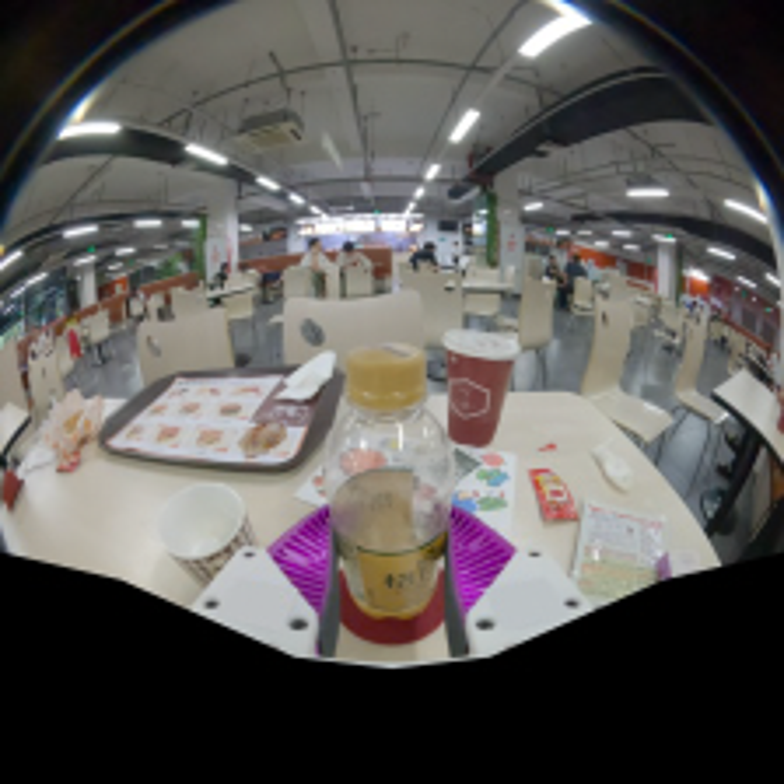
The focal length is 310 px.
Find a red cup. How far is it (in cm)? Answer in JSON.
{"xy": [481, 379], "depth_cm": 31.6}
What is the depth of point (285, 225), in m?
6.76
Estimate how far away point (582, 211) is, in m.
5.82
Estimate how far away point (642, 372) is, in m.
2.75
